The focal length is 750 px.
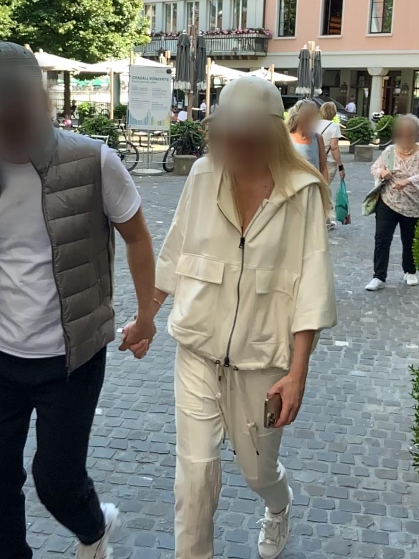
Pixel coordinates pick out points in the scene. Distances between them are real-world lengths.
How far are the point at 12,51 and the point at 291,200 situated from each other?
85cm

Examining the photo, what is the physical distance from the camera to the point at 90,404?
217 cm

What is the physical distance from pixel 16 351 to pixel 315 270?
34.2 inches

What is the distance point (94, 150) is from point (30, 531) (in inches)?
62.0

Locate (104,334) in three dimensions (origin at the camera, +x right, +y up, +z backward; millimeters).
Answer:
(-293, -151, -2121)

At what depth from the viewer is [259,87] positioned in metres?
1.99

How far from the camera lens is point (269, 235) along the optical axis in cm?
212

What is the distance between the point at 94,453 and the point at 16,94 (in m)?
2.09

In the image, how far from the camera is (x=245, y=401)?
2.24 m

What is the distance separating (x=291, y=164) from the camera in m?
2.13

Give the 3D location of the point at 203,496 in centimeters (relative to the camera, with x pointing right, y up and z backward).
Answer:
(-2, -62, -224)

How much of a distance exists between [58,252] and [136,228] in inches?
10.0

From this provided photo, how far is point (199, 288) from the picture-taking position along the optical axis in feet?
7.26

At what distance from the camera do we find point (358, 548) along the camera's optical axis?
284cm

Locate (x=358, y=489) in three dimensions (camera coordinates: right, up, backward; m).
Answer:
(0.62, -0.87, -3.28)

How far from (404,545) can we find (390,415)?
1.22 meters

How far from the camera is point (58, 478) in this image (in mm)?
2196

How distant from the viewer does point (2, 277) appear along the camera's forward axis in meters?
2.07
